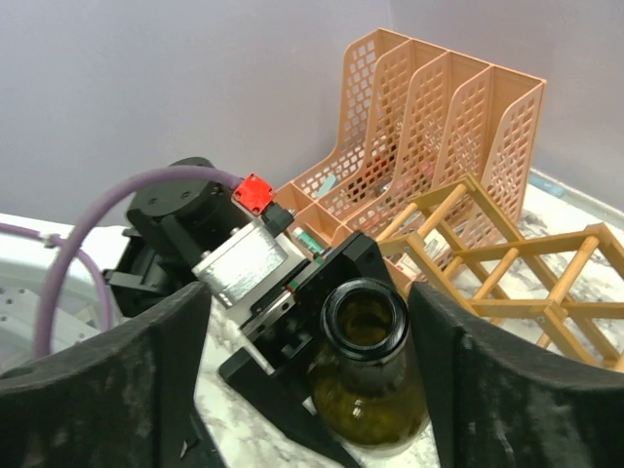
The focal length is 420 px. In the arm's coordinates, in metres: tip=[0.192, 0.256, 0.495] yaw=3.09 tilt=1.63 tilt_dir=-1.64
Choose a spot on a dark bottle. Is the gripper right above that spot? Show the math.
Dark bottle: at (356, 314)
Going straight down, the gripper lands at: (323, 321)
Gap right in the image ≈ 0.012 m
Gap up in the image ≈ 0.006 m
Image right, in the arm's axes = (cos(yaw), sin(yaw)) = (cos(3.09), sin(3.09)) = (-0.999, 0.052)
Image up, in the arm's axes = (-sin(yaw), cos(yaw)) = (-0.052, -0.999)
Move = gap right * image right + gap up * image up = 0.012 * (-0.999, 0.052) + 0.006 * (-0.052, -0.999) = (-0.012, -0.005) m
Target = tip + move = (0.192, 0.256) + (-0.012, -0.005) = (0.180, 0.251) m
Length of the move = sqrt((-0.012)^2 + (-0.005)^2) = 0.013 m
Lined up (within 0.02 m)? 0.013 < 0.02, so yes
